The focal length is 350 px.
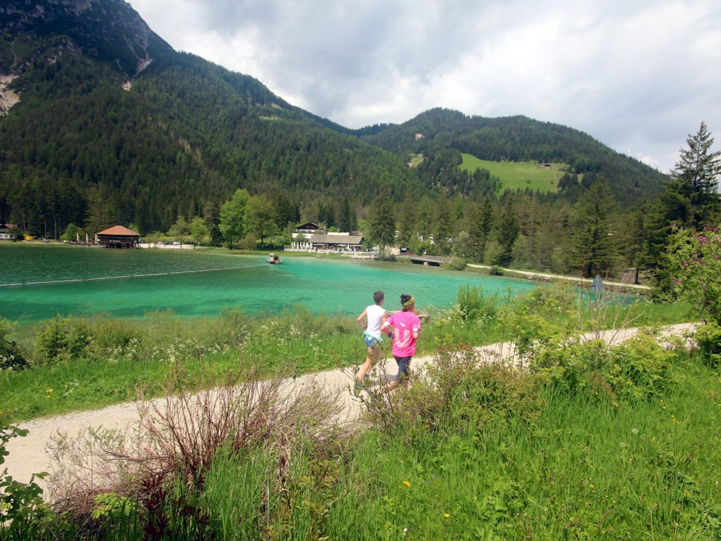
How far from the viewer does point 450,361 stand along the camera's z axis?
4.80 m

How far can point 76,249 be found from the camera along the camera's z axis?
209 ft

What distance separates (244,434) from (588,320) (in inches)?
235

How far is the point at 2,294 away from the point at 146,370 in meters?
23.8

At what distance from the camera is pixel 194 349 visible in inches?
359

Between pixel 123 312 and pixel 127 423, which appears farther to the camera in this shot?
pixel 123 312

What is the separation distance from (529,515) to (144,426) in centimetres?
341

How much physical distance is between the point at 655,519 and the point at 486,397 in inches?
69.5

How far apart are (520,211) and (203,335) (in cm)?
7242

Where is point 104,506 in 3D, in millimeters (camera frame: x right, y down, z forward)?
(-1860, 1711, 2422)

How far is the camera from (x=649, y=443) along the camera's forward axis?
156 inches

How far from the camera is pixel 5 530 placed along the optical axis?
7.81ft

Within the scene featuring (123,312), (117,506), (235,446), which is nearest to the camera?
(117,506)

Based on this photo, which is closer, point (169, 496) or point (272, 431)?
point (169, 496)

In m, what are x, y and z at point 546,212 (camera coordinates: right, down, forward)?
(35.95, -11.16, 70.22)

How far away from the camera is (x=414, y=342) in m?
6.34

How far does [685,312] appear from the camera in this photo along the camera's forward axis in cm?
1568

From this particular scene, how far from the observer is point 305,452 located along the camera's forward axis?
10.8ft

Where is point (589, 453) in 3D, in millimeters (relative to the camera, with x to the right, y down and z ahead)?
(2368, 1899, 3763)

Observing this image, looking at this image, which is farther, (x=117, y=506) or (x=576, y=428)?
(x=576, y=428)

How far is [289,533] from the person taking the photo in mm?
2328

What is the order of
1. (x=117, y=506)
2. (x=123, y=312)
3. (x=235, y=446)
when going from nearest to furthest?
(x=117, y=506) < (x=235, y=446) < (x=123, y=312)

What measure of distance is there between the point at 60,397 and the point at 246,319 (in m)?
6.54
